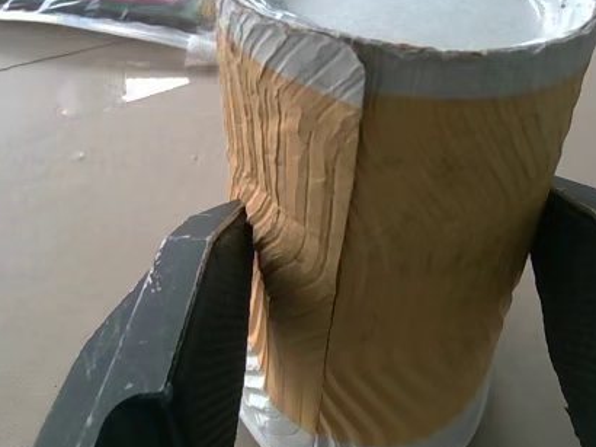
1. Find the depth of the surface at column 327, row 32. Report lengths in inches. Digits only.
2.5
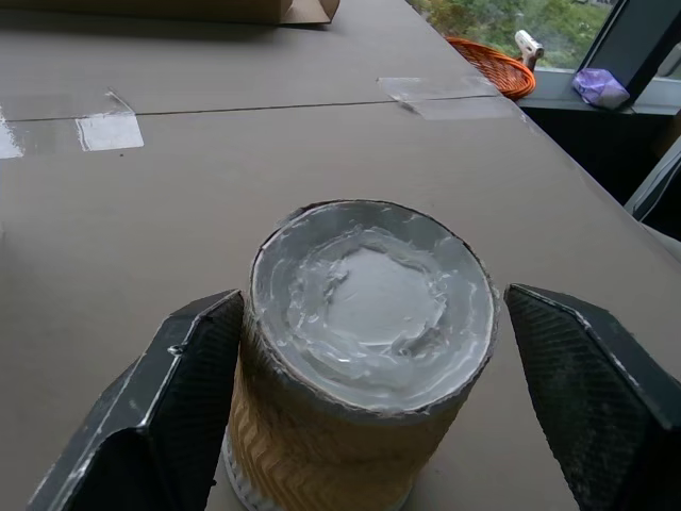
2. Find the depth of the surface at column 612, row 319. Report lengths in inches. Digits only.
2.9
